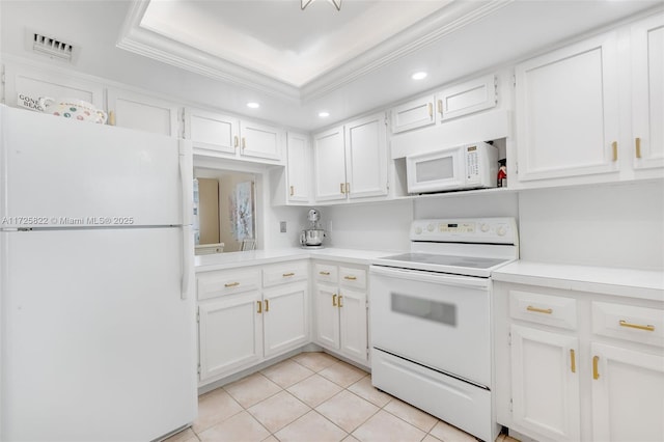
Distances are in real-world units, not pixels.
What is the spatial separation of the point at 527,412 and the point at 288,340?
1703 millimetres

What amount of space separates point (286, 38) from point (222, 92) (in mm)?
602

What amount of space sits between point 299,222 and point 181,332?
187 centimetres

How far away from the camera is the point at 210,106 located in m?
2.41

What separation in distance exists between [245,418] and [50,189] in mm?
1613

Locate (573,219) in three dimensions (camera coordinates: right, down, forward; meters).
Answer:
(1.45, -0.01, 1.79)

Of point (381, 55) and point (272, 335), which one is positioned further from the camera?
point (272, 335)

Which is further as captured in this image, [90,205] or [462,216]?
[462,216]

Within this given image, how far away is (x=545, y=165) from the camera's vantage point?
1.69 metres

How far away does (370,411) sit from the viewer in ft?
6.13

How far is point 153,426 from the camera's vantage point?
1.56m

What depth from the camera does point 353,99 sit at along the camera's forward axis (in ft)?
7.71

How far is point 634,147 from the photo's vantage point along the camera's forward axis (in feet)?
4.69

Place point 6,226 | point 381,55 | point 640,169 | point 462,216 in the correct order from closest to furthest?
point 6,226 < point 640,169 < point 381,55 < point 462,216

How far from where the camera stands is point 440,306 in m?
1.75

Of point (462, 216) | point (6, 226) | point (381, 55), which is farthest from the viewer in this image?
point (462, 216)

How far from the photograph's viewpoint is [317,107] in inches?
98.4

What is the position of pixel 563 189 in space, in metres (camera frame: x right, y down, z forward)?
(1.41, -0.19, 1.80)

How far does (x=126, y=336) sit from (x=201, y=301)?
23.1 inches

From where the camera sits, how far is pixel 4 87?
1633 mm

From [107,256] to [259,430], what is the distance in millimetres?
1271

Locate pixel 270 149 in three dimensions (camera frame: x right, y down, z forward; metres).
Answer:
(-0.59, -0.68, 2.83)

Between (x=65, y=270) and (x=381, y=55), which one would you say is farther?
(x=381, y=55)
